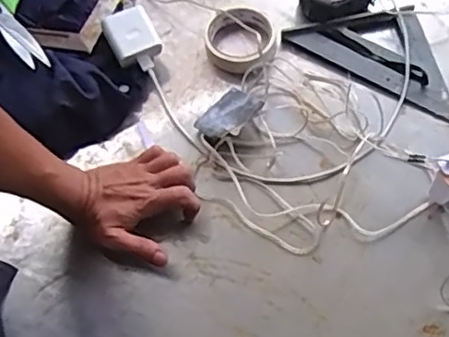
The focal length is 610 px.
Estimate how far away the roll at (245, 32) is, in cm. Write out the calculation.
Opposite edges: (204, 42), (276, 42)
Real size ≈ 8.9 cm
Size in the image = 276 − 204 = 72 px
Distance = focal length × real size / size in the image = 610 × 8.9 / 72 = 75.4 cm
